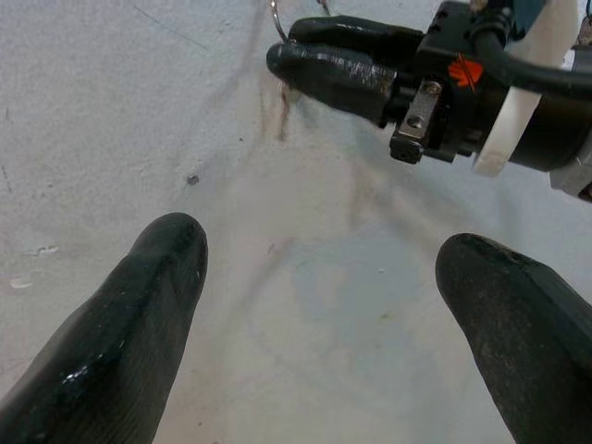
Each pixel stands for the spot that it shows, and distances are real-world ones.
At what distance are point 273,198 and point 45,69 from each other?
0.526 feet

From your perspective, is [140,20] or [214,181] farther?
[214,181]

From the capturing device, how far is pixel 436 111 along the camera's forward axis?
0.152m

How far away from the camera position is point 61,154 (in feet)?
0.767

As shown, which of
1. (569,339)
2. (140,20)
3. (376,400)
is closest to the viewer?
(569,339)

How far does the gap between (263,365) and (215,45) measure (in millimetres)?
286

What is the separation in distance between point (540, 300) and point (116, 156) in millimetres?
246

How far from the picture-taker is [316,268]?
1.083 feet

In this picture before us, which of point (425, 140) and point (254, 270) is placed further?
point (254, 270)

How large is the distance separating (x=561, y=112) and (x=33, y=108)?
26.7 centimetres

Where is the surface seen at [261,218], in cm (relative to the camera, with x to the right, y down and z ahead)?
(-3.0, -0.3, 29.3)

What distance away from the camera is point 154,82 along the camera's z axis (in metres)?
0.228

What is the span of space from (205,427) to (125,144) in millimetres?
302

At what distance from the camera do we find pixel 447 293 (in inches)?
3.93

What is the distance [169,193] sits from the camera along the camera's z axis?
0.865 ft

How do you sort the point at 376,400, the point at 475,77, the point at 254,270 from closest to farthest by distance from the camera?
1. the point at 475,77
2. the point at 254,270
3. the point at 376,400

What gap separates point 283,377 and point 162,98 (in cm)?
28.8

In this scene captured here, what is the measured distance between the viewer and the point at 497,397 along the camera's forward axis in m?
0.077

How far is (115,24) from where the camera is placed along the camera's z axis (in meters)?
0.209

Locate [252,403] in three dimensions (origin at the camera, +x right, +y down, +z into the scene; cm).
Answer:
(-5.0, 18.8, 38.9)

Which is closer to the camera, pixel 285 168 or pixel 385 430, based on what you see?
pixel 285 168

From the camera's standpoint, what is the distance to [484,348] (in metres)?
0.081

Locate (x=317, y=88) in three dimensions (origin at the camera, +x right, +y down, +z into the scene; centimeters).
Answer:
(0.9, -6.6, 18.6)
